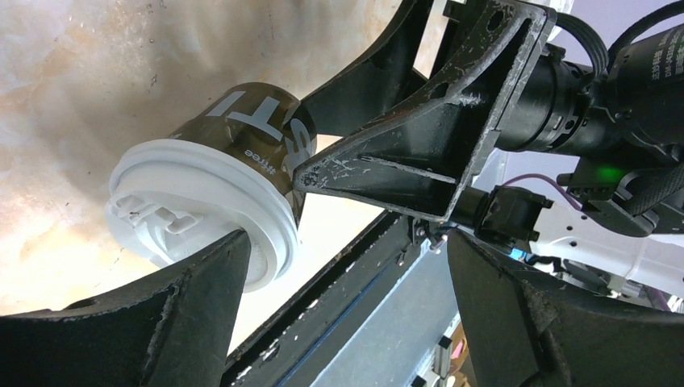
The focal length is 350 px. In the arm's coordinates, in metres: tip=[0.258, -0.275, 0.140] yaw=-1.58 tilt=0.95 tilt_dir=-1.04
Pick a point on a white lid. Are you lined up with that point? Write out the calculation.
White lid: pixel (189, 195)
Spot straight below the gripper: (197, 170)
Gap right in the picture ≈ -0.045 m
Gap up in the picture ≈ 0.026 m (as if seen from straight overhead; perspective puts the point's pixel below the landing spot)
Picture right, in the arm's axes = (cos(yaw), sin(yaw)) = (cos(-1.58), sin(-1.58)) = (-0.009, -1.000)
Picture up, in the arm's axes = (-sin(yaw), cos(yaw)) = (1.000, -0.009)
Move = gap right · picture right + gap up · picture up = -0.045 · (-0.009, -1.000) + 0.026 · (1.000, -0.009) = (0.026, 0.045) m
Target = tip + move = (0.258, -0.275) + (0.026, 0.045) = (0.284, -0.230) m
Distance to move = √(0.026² + 0.045²) = 0.052 m
Lined up (within 0.02 m)? 0.052 ≥ 0.02, so no
